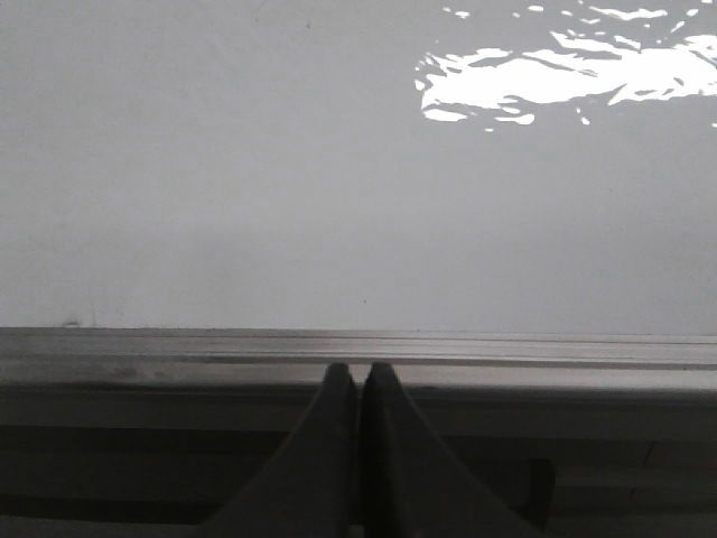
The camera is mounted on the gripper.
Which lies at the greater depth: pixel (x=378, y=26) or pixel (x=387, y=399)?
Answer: pixel (x=378, y=26)
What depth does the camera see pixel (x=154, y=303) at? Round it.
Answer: 8 inches
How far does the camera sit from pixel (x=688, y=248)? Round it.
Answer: 7 inches
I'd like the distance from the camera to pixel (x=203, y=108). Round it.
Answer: 8 inches
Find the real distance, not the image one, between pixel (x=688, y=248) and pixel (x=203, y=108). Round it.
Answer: 7 inches
